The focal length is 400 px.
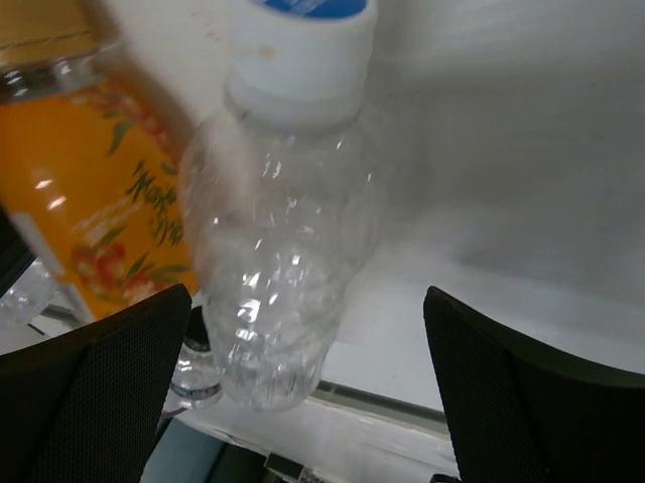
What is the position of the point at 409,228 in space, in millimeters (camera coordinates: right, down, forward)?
(34, -7, 156)

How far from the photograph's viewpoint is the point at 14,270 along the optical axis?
7.49 inches

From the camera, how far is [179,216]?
156 mm

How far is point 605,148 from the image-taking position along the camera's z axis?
0.103 meters

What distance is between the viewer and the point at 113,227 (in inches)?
5.46

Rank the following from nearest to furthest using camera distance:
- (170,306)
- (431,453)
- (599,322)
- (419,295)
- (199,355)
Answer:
(170,306), (599,322), (419,295), (199,355), (431,453)

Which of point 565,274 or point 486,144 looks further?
point 565,274

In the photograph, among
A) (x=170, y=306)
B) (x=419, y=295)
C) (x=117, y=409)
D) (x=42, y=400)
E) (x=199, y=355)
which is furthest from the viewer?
(x=199, y=355)

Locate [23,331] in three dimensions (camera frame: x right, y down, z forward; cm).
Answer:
(-59.8, 16.8, 78.0)

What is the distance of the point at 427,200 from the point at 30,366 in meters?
0.121

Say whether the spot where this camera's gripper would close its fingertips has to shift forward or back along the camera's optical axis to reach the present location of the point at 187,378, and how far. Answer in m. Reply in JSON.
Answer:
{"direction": "forward", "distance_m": 0.157}

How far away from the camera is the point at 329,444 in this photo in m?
0.515

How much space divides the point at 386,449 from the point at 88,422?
0.396 metres

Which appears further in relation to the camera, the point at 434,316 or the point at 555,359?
the point at 434,316

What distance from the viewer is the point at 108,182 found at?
133 mm

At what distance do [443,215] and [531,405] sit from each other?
0.082 meters

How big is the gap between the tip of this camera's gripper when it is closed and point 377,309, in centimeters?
7.7

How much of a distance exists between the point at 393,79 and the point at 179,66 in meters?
0.078

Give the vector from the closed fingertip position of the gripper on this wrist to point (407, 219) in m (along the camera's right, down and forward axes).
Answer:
(0.039, -0.027, 0.004)

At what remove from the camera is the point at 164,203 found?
0.149 metres

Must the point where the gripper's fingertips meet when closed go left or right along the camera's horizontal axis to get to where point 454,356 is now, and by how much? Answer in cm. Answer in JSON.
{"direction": "right", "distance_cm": 4.5}

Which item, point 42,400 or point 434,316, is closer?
point 42,400

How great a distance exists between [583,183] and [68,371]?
0.454ft

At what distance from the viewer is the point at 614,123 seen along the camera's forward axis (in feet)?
0.321

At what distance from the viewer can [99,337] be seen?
92 mm

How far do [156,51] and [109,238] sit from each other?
0.225 feet

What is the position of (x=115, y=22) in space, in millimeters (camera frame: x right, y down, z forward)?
(-72, -78, 136)
